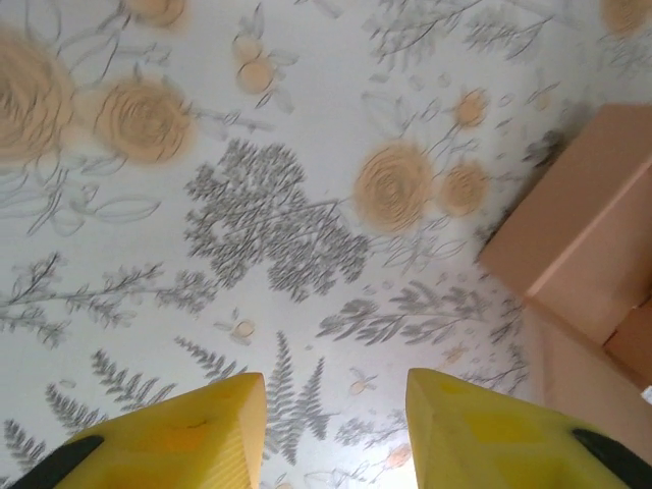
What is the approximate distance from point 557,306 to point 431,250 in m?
0.113

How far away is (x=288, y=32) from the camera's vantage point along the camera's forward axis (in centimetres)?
14.6

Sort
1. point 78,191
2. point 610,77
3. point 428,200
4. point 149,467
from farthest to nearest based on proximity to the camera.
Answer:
point 610,77
point 428,200
point 78,191
point 149,467

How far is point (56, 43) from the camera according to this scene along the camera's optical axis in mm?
120

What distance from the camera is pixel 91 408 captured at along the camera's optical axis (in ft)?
0.505

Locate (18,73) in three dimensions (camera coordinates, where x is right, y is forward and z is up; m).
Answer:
(-0.093, 0.118, 0.051)

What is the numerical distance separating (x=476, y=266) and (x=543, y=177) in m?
0.058

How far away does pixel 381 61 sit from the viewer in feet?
0.538

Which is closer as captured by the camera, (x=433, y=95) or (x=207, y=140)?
(x=207, y=140)

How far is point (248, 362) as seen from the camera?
17.7cm

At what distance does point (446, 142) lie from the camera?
18.9 centimetres

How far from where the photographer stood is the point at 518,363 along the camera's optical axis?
0.260m

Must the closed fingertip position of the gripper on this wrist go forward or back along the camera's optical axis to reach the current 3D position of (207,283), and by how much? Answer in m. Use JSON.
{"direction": "forward", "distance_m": 0.066}

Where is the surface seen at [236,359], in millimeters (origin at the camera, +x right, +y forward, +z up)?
(-41, 174, -50)

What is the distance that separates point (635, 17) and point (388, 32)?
0.159m

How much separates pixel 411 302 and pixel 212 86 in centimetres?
13.8

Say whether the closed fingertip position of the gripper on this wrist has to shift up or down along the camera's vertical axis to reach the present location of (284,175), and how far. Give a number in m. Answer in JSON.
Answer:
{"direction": "up", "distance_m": 0.062}

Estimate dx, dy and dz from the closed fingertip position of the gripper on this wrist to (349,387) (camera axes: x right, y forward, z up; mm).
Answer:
(9, 112, -40)

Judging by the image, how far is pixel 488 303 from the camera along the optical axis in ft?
0.761

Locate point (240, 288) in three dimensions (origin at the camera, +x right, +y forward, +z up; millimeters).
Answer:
(-37, 166, -18)

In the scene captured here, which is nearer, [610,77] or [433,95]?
[433,95]

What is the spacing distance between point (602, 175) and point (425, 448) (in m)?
0.167

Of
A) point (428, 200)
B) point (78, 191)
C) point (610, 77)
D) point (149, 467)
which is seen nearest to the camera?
point (149, 467)

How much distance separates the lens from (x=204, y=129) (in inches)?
5.65

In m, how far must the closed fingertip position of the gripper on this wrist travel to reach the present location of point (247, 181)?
0.092

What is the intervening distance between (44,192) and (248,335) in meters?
0.093
